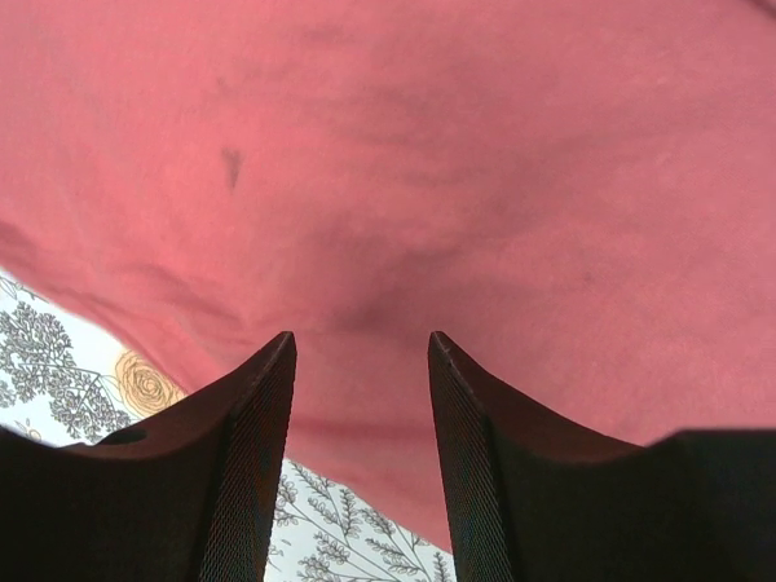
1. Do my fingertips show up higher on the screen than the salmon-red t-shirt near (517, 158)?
No.
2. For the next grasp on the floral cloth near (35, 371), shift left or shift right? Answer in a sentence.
The side of the gripper that the floral cloth is on is the left.
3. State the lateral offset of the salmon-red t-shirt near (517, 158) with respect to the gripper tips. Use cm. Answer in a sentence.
The left/right displacement of the salmon-red t-shirt relative to the tool tip is 4.9 cm to the right.
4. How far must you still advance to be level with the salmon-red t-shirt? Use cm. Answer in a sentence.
For the fingertips to be even with the salmon-red t-shirt, the arm must advance 4.9 cm.
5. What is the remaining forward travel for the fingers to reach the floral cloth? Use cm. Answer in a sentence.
Moving straight along its axis, the tool tip reaches the level of the floral cloth after 4.2 cm.
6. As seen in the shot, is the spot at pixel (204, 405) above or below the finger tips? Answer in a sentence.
In the shot, the spot at pixel (204, 405) is below the finger tips.
